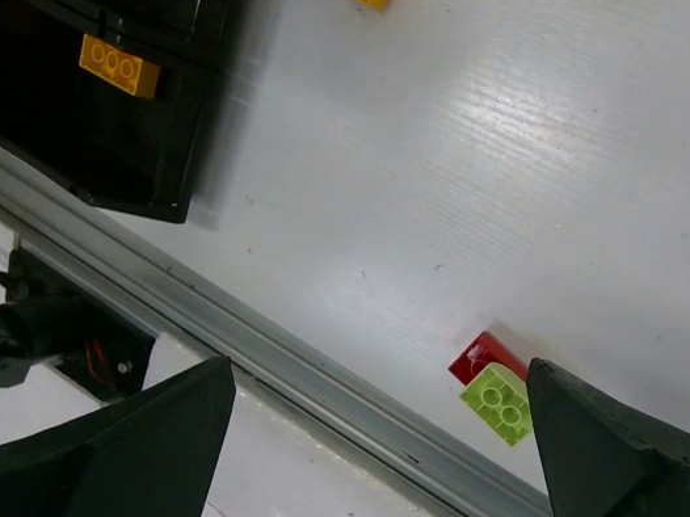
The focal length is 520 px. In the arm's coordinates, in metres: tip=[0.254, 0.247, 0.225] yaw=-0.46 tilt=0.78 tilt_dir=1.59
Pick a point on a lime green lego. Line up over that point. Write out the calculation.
Lime green lego: at (496, 392)
Spot straight below the gripper: (523, 275)
Error right in the image: about -0.006 m
Error up in the image: about -0.069 m
Image right, in the arm's axes = (cos(yaw), sin(yaw)) = (cos(-0.46), sin(-0.46)) = (0.896, -0.444)
Image up, in the arm's axes = (-sin(yaw), cos(yaw)) = (0.444, 0.896)
Move = error right * image right + error up * image up = -0.006 * (0.896, -0.444) + (-0.069) * (0.444, 0.896) = (-0.036, -0.059) m
Goal = tip + move = (0.254, 0.247) + (-0.036, -0.059) = (0.218, 0.188) m
Distance to move = sqrt((-0.036)^2 + (-0.059)^2) = 0.069 m
Lined up to begin with (within 0.02 m)? 0.069 >= 0.02, so no
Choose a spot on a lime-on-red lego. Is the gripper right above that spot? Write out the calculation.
Lime-on-red lego: at (487, 349)
Spot straight below the gripper: (523, 275)
Error right in the image: about -0.017 m
Error up in the image: about -0.047 m
Image right, in the arm's axes = (cos(yaw), sin(yaw)) = (cos(-0.46), sin(-0.46)) = (0.896, -0.444)
Image up, in the arm's axes = (-sin(yaw), cos(yaw)) = (0.444, 0.896)
Move = error right * image right + error up * image up = -0.017 * (0.896, -0.444) + (-0.047) * (0.444, 0.896) = (-0.036, -0.035) m
Goal = tip + move = (0.254, 0.247) + (-0.036, -0.035) = (0.218, 0.212) m
Distance to move = sqrt((-0.036)^2 + (-0.035)^2) = 0.050 m
Lined up (within 0.02 m)? 0.050 >= 0.02, so no
